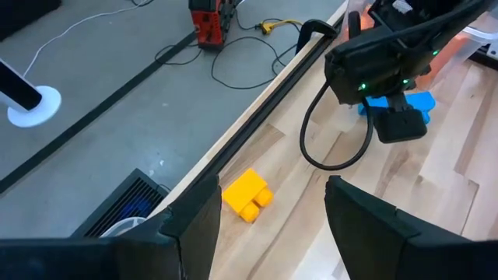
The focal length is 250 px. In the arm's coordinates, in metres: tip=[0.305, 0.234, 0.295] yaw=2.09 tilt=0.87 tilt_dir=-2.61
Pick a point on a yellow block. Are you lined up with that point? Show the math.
Yellow block: at (247, 194)
Spot straight below the gripper: (264, 258)
Offset right in the image ≈ -0.024 m
Offset up in the image ≈ 0.086 m
Image right, in the arm's axes = (cos(yaw), sin(yaw)) = (cos(2.09), sin(2.09)) = (-0.496, 0.868)
Image up, in the arm's axes = (-sin(yaw), cos(yaw)) = (-0.868, -0.496)
Move = offset right * image right + offset up * image up = -0.024 * (-0.496, 0.868) + 0.086 * (-0.868, -0.496) = (-0.063, -0.063) m
Target = tip + move = (0.305, 0.234) + (-0.063, -0.063) = (0.242, 0.171) m
Length of the move = sqrt((-0.063)^2 + (-0.063)^2) = 0.089 m
Lined up (within 0.02 m)? 0.089 >= 0.02, so no
